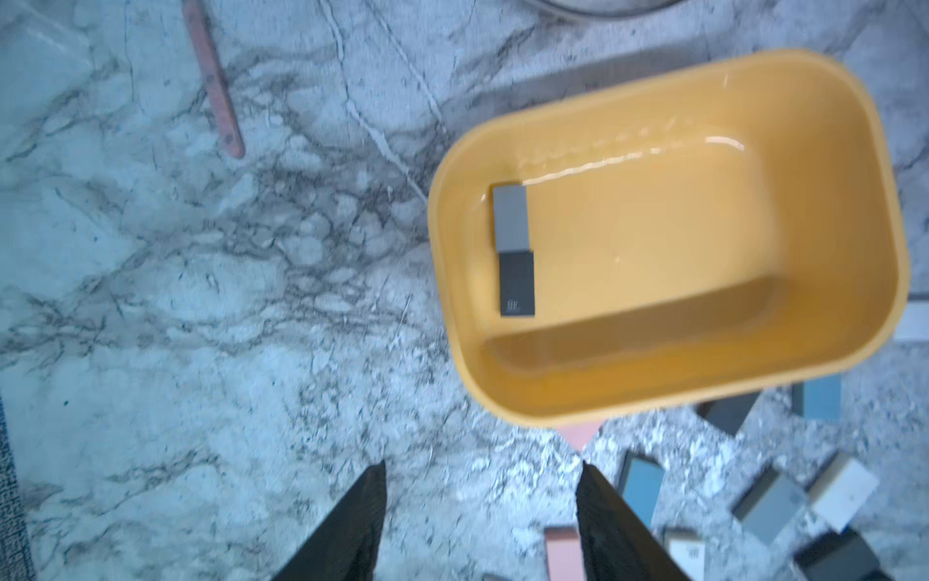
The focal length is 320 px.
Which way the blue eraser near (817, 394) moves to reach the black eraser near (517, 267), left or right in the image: left.
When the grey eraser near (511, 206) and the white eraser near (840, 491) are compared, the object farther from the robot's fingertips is the white eraser.
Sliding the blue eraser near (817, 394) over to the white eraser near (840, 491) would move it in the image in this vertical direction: down.
